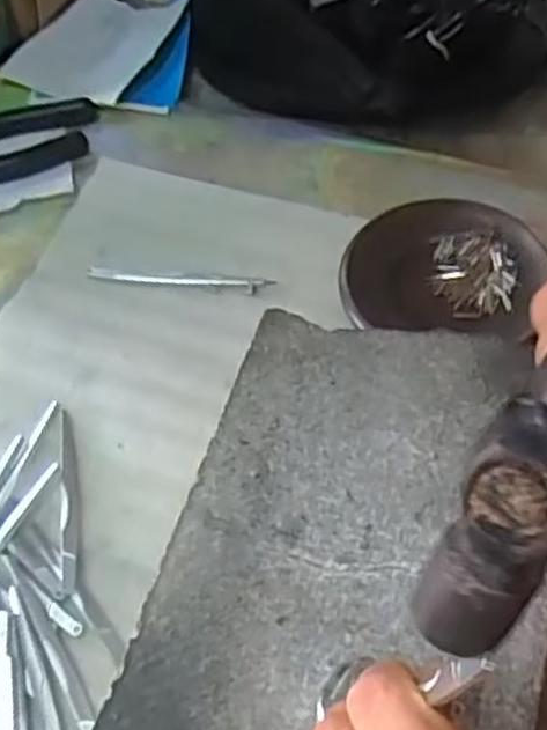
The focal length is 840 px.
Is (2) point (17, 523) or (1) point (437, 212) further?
(1) point (437, 212)

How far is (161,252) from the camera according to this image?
0.50m

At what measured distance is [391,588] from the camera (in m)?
0.32

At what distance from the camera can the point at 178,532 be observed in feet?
1.09

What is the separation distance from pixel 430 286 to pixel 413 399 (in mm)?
121

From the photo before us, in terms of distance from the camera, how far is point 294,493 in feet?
1.12

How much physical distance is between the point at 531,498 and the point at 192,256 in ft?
1.27

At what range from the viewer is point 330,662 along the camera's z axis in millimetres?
301

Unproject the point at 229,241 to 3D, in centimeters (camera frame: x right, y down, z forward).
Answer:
(-2.6, -7.1, 50.2)

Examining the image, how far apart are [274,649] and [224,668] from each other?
2.0 centimetres

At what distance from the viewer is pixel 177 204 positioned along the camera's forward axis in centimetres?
51.6

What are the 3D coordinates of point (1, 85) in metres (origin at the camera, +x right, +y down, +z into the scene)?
(-0.187, -0.188, 0.591)

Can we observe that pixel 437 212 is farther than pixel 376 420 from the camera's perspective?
Yes

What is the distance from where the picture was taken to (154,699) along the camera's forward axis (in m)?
0.29

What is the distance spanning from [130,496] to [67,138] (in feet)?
0.86

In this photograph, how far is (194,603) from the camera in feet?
1.03

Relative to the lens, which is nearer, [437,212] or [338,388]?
[338,388]

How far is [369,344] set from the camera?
1.265ft

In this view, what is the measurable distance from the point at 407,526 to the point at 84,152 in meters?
0.34

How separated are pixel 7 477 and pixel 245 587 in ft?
0.50

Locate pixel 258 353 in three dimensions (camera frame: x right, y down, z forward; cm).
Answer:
(-0.7, -0.4, 38.4)
